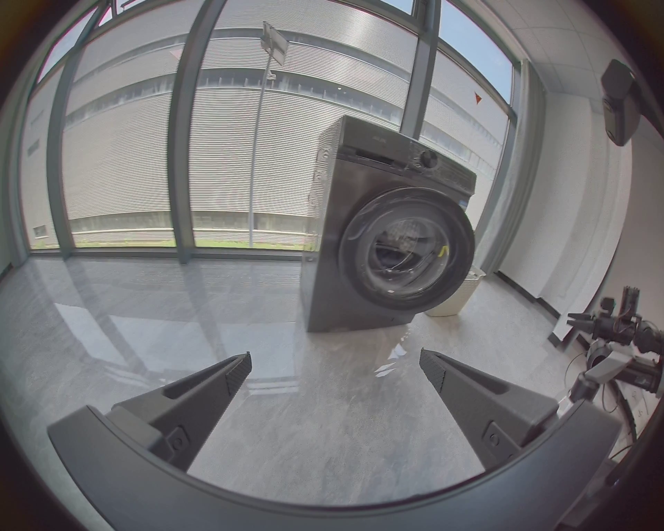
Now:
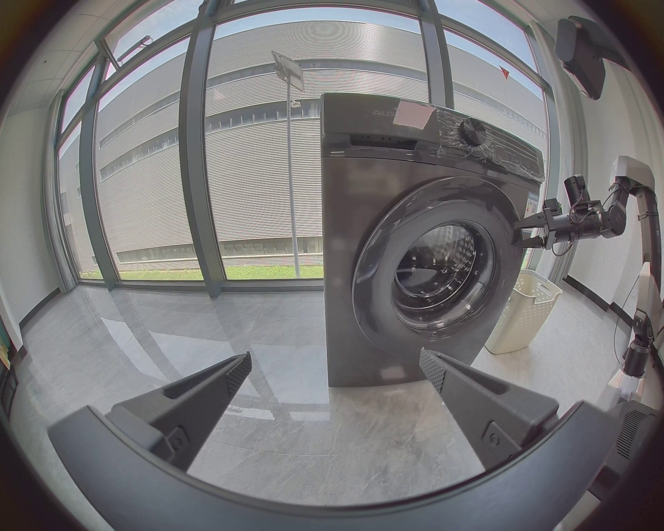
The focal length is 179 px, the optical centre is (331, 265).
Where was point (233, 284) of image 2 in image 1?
[202, 251]
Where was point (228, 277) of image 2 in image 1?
[197, 244]
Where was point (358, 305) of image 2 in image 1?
[342, 259]
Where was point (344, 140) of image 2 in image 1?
[351, 151]
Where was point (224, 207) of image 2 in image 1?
[202, 175]
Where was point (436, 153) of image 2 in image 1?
[403, 169]
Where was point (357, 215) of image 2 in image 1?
[349, 199]
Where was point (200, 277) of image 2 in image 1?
[170, 243]
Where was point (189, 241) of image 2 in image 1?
[159, 206]
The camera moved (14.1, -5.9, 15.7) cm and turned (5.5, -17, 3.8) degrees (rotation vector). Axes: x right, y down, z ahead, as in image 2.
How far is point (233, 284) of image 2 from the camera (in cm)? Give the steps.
In image 1: (202, 251)
Lens distortion: too large to triangulate
Estimated depth: about 119.4 cm
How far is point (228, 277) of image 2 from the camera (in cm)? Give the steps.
In image 1: (197, 244)
Lens distortion: too large to triangulate
Estimated depth: about 123.1 cm
